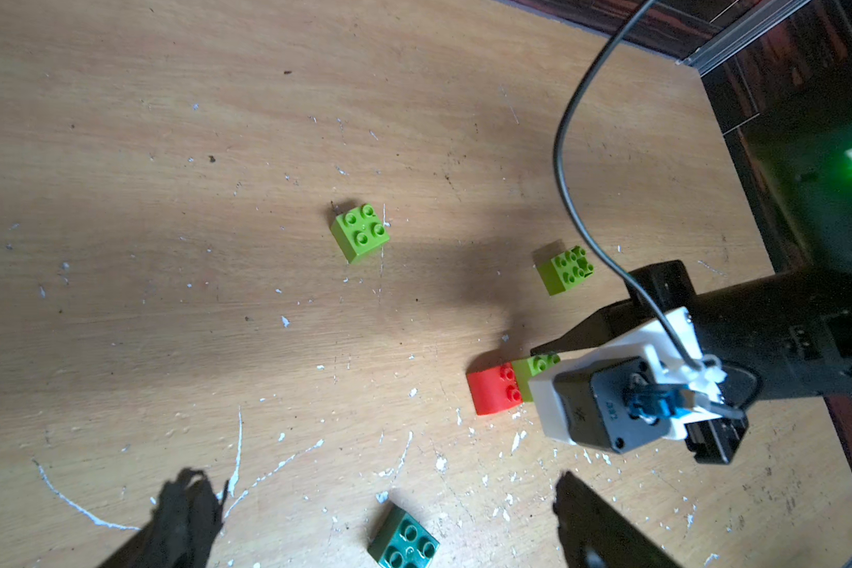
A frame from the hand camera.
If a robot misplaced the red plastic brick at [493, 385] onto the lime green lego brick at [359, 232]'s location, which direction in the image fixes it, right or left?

right

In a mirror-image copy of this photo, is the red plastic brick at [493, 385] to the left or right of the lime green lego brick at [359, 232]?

left

